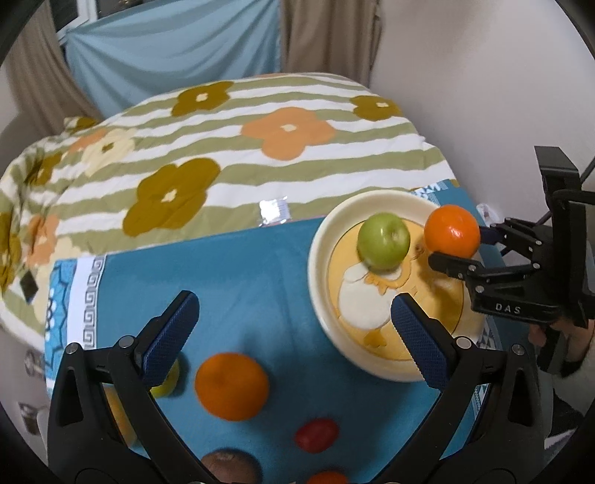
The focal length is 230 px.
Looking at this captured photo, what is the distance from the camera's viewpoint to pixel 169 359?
71mm

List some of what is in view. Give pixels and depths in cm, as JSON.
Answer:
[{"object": "flowered striped quilt", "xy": [223, 156], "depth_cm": 58.8}, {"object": "cream plate", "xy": [320, 261], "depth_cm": 20.4}, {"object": "blue cloth", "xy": [242, 276], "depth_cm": 22.1}, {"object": "green apple", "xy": [384, 240], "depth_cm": 18.9}]

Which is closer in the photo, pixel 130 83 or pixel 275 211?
pixel 275 211

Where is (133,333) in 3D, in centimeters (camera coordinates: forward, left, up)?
(17.4, 16.9, -10.9)

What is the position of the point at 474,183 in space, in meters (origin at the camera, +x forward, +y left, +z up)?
(0.662, -0.678, 0.168)

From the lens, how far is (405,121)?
0.69 metres

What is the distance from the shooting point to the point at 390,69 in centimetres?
90.9

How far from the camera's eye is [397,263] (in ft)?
0.65

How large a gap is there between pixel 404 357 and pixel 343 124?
2.331 ft

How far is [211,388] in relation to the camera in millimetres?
123

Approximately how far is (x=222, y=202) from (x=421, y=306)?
43.9 cm

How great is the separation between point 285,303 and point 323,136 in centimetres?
58.2

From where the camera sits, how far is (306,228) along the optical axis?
0.843 ft

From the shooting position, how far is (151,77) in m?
0.92

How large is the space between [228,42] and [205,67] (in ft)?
0.67

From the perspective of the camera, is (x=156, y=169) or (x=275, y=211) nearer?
(x=275, y=211)

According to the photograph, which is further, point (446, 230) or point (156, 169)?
point (156, 169)

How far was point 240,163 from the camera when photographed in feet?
1.90
